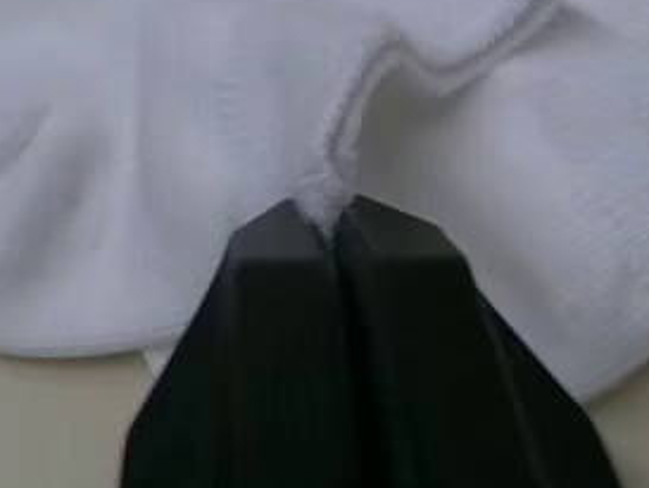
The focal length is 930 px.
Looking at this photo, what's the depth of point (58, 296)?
11.8 centimetres

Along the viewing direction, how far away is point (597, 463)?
6.7 centimetres

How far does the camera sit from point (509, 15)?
11.3 centimetres

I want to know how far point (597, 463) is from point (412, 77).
5.5 centimetres

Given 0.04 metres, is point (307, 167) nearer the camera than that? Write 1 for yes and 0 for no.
0

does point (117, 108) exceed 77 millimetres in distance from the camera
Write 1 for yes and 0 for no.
1

